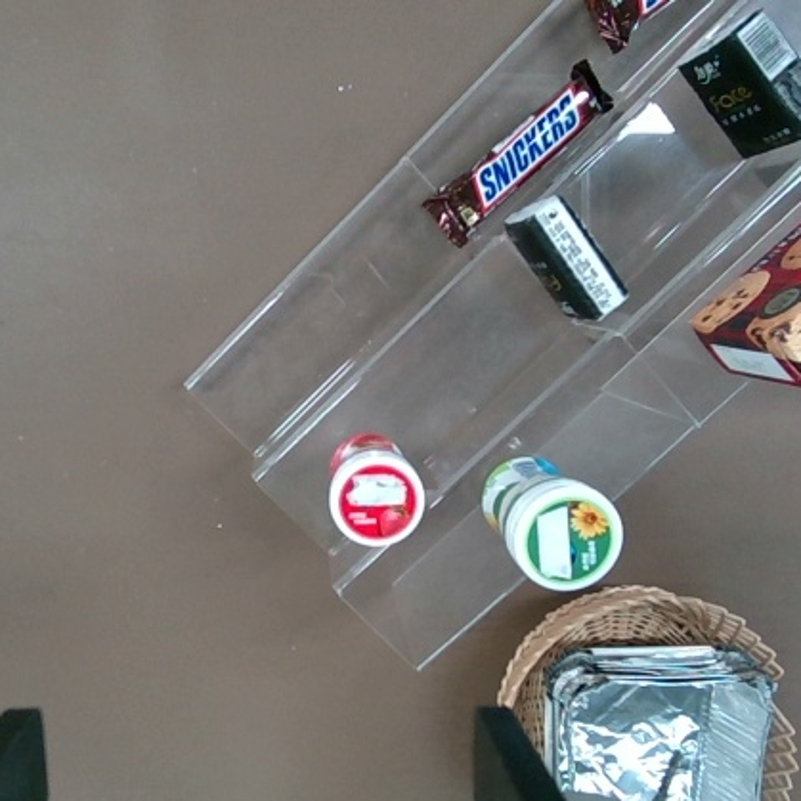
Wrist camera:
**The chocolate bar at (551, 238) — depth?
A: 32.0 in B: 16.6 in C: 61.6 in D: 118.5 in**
B

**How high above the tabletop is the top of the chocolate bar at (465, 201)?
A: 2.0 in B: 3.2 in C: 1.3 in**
A

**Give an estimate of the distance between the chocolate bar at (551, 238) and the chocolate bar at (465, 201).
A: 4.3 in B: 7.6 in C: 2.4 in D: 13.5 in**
A

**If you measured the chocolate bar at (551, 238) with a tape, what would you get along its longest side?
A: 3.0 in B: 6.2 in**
A

